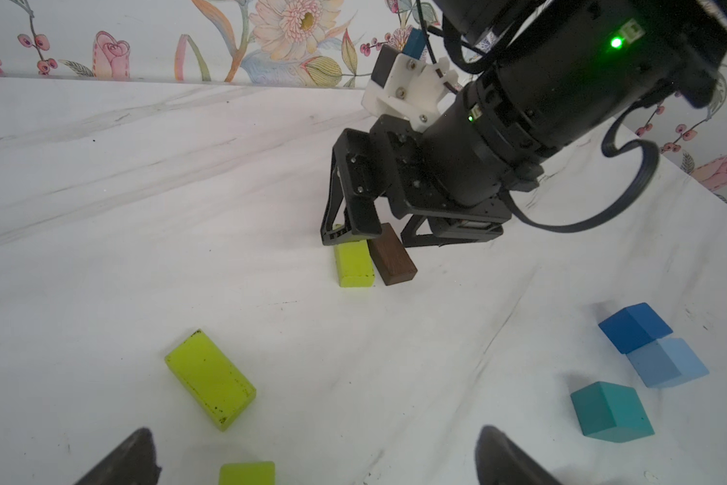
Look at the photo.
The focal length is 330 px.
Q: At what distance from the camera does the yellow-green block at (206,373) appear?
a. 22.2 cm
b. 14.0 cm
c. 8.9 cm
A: a. 22.2 cm
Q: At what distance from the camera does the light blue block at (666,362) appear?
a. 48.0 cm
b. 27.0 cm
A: b. 27.0 cm
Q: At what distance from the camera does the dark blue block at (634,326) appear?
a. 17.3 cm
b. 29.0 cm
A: b. 29.0 cm
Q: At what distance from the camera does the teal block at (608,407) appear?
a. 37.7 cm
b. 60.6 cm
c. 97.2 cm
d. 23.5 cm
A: d. 23.5 cm
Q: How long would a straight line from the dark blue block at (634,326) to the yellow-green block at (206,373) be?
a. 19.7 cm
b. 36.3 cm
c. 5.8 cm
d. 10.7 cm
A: b. 36.3 cm
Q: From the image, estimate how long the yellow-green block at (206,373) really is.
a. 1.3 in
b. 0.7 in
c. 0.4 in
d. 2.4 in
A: d. 2.4 in
